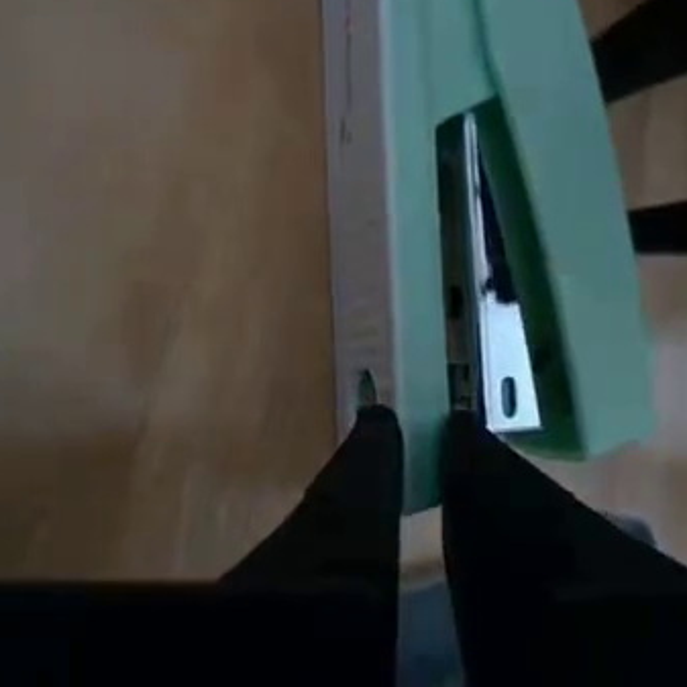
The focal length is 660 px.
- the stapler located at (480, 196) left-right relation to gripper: right
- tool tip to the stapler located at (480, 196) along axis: 0.025 meters
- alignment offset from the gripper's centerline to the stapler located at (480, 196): right: 0.013 meters, up: 0.036 meters
